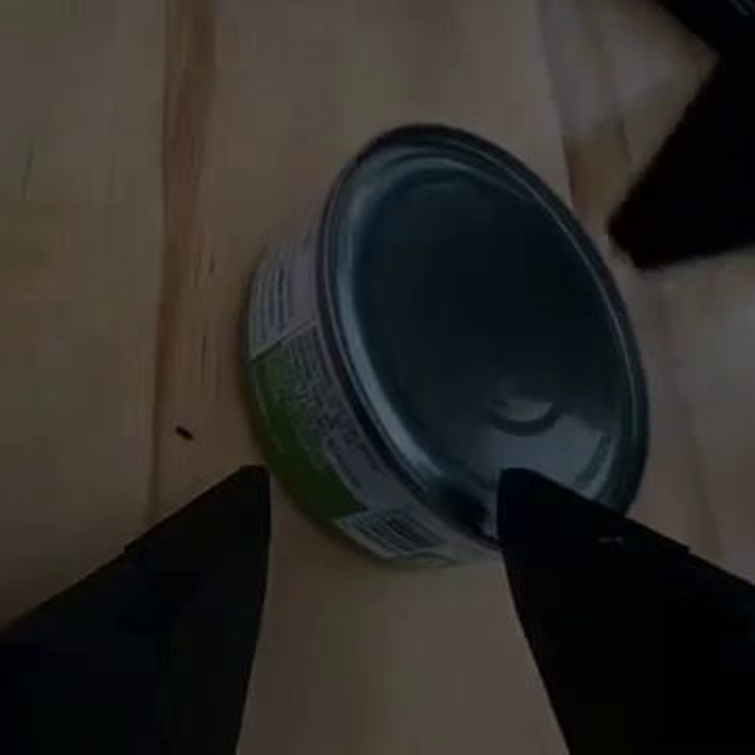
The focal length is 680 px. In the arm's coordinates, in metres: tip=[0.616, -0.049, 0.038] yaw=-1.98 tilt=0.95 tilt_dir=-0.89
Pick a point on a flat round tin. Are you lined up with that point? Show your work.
Flat round tin: pixel (460, 347)
Where the gripper would land if lowered straight down: (390, 502)
Error right in the picture ≈ 0.010 m
Error up in the picture ≈ 0.027 m
Picture right, in the arm's axes = (cos(yaw), sin(yaw)) = (cos(-1.98), sin(-1.98)) = (-0.398, -0.917)
Picture up, in the arm's axes = (-sin(yaw), cos(yaw)) = (0.917, -0.398)
Move = error right · picture right + error up · picture up = 0.010 · (-0.398, -0.917) + 0.027 · (0.917, -0.398) = (0.021, -0.020) m
Target = tip + move = (0.616, -0.049) + (0.021, -0.020) = (0.637, -0.069) m
Distance to move = √(0.021² + (-0.020)²) = 0.029 m
Lined up (within 0.02 m)? 0.029 ≥ 0.02, so no
